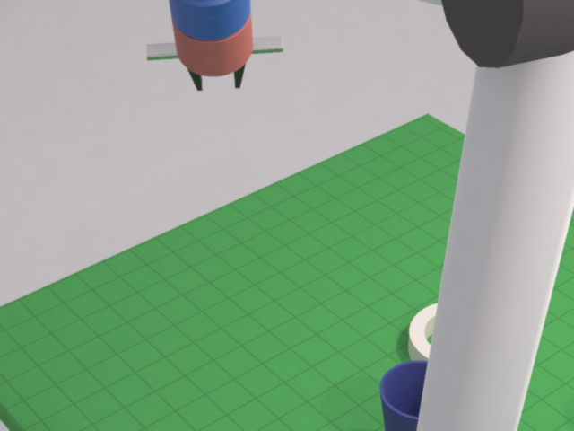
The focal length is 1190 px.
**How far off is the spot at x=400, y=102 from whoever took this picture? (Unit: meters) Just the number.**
3.430

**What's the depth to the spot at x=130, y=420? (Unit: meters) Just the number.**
1.176

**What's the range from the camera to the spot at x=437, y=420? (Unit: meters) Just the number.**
0.688

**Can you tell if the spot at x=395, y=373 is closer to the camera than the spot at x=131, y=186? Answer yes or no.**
yes

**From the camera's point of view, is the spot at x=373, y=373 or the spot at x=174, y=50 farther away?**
spot at x=373, y=373

